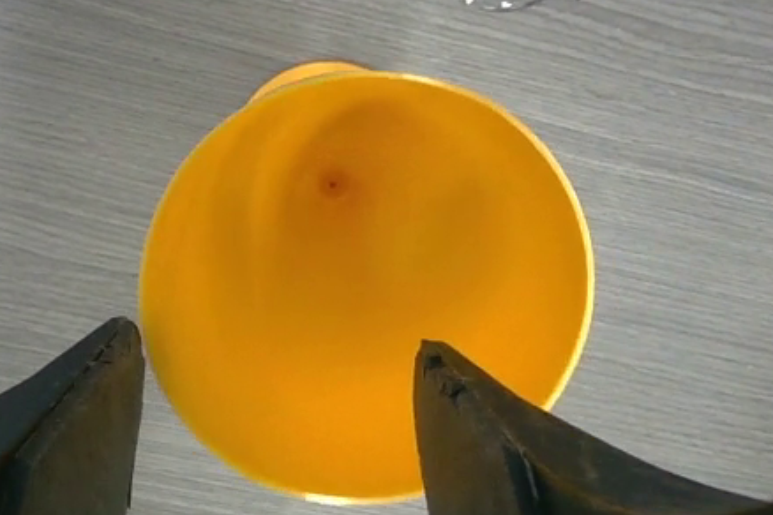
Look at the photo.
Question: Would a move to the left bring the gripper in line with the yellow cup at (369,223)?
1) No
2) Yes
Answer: 1)

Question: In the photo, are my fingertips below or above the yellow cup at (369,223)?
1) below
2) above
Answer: 1)

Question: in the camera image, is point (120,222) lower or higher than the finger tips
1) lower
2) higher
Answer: 2)

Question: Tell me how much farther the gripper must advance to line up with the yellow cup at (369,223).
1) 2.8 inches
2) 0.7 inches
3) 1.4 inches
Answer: 1)

